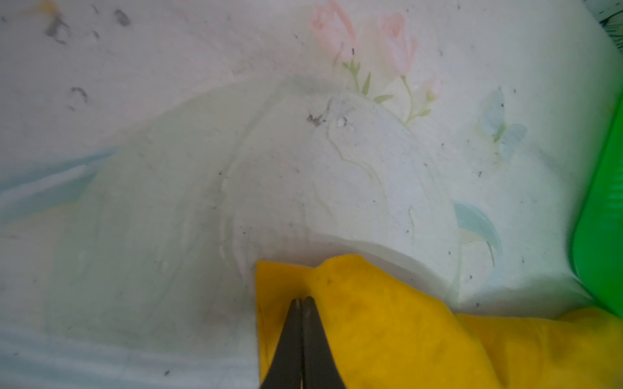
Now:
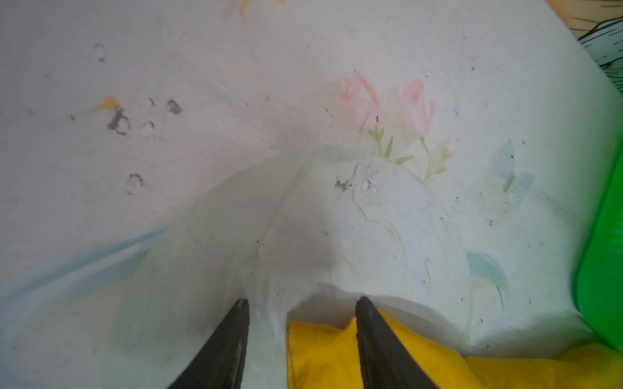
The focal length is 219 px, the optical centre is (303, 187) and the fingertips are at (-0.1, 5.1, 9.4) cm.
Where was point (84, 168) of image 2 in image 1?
[19, 76]
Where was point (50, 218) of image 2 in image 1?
out of view
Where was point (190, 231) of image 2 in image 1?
[143, 157]
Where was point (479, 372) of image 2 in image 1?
[468, 326]
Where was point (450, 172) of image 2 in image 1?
[435, 116]
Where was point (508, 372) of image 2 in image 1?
[499, 328]
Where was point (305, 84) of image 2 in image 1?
[272, 7]
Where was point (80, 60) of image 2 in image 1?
out of view
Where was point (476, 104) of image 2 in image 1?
[462, 46]
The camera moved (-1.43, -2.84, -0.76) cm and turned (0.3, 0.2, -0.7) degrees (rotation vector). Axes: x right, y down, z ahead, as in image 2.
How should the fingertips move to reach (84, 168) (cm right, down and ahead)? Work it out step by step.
In image 1: (19, 76)
Lens distortion: small
Without the rotation = (19, 76) rotated by (-0.3, -0.2, 0.7) degrees = (19, 73)
Disparity in y = 73 − 168 = -95 px
Pixels from centre = 73 − 187 = -114 px
Depth = (focal length × move down − pixels from centre × move ahead) / disparity = (219 × (-2.84) − (-114) × (-0.76)) / (-95) = (-621.96 − 86.64) / (-95) = -708.6 / (-95) = 7.5 cm
Right of the camera = (x − centre x) × depth / focal length = (84 − 303) × 7.5 / 219 = -7.5 cm
Down from the camera = (y − centre y) × depth / focal length = (168 − 187) × 7.5 / 219 = -0.7 cm
From the fingertips = (right, down, depth) − fingertips = (-7.5, -0.7, 7.5) − (-0.1, 5.1, 9.4) = (-7.4, -5.8, -1.9) cm
Between the fingers? no
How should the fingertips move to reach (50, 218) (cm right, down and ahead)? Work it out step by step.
In image 1: out of view, so can't triangulate
Depth ≈ 7.6 cm
Right of the camera = (x − centre x) × depth / focal length = (50 − 303) × 7.6 / 219 = -8.8 cm
Down from the camera = (y − centre y) × depth / focal length = (218 − 187) × 7.6 / 219 = 1.1 cm
From the fingertips = (right, down, depth) − fingertips = (-8.8, 1.1, 7.6) − (-0.1, 5.1, 9.4) = (-8.7, -4.0, -1.8) cm
Between the fingers? no
